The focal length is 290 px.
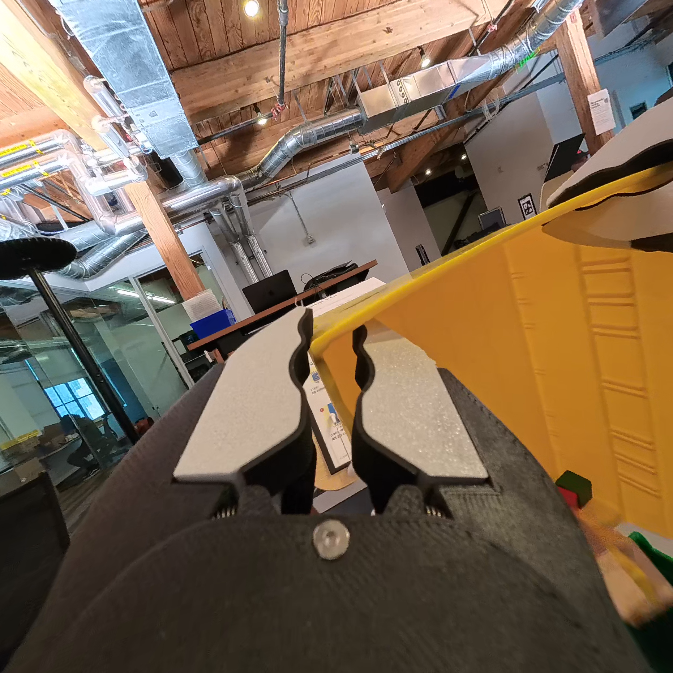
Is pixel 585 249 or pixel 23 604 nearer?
pixel 585 249

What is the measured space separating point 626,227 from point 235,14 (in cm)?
347.9

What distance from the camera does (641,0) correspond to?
287.1 centimetres

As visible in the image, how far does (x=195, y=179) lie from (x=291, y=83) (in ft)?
4.211

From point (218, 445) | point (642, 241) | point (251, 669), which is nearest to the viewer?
point (251, 669)

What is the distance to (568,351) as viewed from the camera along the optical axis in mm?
232

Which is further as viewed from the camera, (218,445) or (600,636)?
(218,445)

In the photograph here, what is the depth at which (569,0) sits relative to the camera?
283.6 centimetres

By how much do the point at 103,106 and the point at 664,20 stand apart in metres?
8.309

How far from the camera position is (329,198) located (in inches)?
187.42

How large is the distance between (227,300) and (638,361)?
412.5 centimetres

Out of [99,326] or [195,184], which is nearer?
[195,184]

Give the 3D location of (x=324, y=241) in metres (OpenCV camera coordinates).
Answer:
(-0.208, -1.560, 4.765)

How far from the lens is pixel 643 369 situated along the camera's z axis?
19.8cm

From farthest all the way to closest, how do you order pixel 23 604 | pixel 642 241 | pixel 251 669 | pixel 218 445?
1. pixel 23 604
2. pixel 642 241
3. pixel 218 445
4. pixel 251 669

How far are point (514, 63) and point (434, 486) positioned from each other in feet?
16.747

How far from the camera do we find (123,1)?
1.240 metres

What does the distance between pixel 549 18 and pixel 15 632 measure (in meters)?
5.561

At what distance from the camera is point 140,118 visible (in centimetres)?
181.7

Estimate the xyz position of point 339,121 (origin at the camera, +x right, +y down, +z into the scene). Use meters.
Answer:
(0.022, -2.283, 3.095)

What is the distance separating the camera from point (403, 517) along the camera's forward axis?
52mm

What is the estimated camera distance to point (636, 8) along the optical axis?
2912 millimetres

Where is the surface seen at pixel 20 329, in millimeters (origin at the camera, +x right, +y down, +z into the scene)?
(-2732, -68, 2476)
